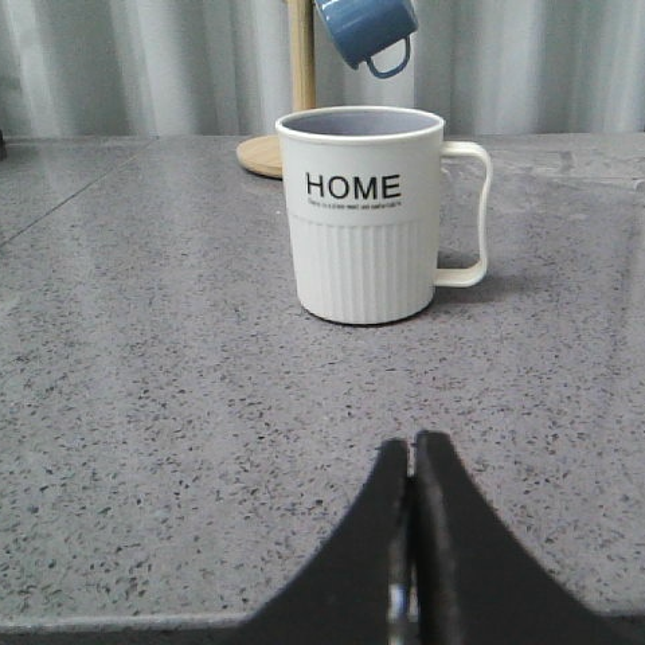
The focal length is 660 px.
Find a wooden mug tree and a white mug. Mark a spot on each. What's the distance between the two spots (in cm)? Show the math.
Wooden mug tree: pixel (258, 153), depth ≈ 61.6 cm
White mug: pixel (362, 167), depth ≈ 30.2 cm
Gap across the image ≈ 14.4 cm
Depth gap = 61.6 − 30.2 = 31.4 cm
Total distance = √(gap across the image² + depth gap²) = √(14.4² + 31.4²) = 34.5 cm
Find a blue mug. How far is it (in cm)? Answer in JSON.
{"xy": [366, 27], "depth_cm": 56.5}
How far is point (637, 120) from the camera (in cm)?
77.3
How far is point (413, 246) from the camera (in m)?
0.33
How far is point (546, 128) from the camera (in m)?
0.78
